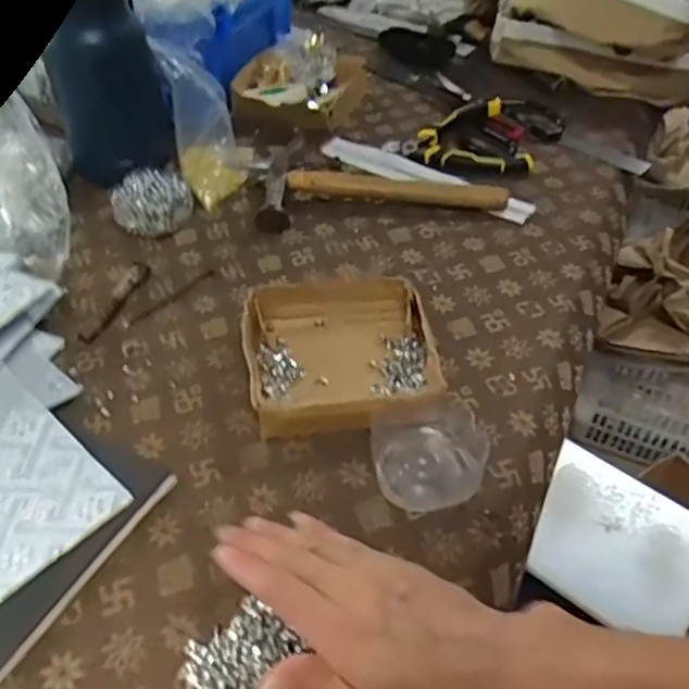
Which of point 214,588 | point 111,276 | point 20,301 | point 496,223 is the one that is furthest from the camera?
point 496,223

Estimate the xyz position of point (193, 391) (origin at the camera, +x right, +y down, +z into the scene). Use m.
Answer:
(-0.114, 0.036, 0.496)

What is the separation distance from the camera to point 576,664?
308mm

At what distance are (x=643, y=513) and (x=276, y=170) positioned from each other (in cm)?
62.5

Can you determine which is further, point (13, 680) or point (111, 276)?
point (111, 276)

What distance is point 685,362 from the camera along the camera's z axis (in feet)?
3.31

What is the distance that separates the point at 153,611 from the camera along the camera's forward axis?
0.38 meters

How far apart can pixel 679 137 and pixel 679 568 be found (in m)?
0.92

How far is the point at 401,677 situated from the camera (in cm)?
30.9

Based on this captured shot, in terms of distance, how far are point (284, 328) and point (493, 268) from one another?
0.20 meters

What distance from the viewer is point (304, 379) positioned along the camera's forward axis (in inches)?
19.74

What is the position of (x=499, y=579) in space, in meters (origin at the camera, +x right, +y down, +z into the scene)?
(0.095, 0.145, 0.405)

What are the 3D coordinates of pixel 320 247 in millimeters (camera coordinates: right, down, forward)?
(-23, -91, 616)

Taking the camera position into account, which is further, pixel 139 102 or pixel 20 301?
pixel 139 102

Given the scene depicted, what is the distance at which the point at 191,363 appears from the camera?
1.693 ft

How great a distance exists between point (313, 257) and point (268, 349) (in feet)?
0.42

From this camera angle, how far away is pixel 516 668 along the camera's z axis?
1.007 ft

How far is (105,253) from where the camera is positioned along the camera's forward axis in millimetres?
608

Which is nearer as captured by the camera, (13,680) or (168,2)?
(13,680)

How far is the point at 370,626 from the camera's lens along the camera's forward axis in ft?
1.08

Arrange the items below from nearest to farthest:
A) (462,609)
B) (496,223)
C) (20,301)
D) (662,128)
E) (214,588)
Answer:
1. (462,609)
2. (214,588)
3. (20,301)
4. (496,223)
5. (662,128)

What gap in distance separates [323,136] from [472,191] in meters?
0.19

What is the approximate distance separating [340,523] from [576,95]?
637 millimetres
